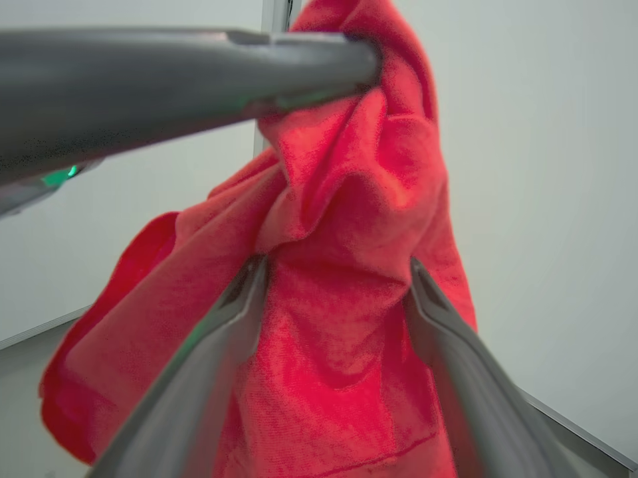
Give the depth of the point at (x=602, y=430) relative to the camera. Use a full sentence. The z-distance from the camera to the point at (x=602, y=430) is 54.5 cm.
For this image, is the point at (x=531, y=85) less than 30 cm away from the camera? No.
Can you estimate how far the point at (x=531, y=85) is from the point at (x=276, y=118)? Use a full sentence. The actual distance between the point at (x=276, y=118) and the point at (x=531, y=85) is close to 53.5 cm.
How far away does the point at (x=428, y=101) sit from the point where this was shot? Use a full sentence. In camera coordinates, the point at (x=428, y=101) has a depth of 9.0 cm.
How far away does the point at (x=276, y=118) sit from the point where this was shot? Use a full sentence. From where the picture was taken, the point at (x=276, y=118) is about 8.0 cm away.
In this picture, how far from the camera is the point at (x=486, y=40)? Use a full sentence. The point at (x=486, y=40) is at a depth of 47.7 cm.
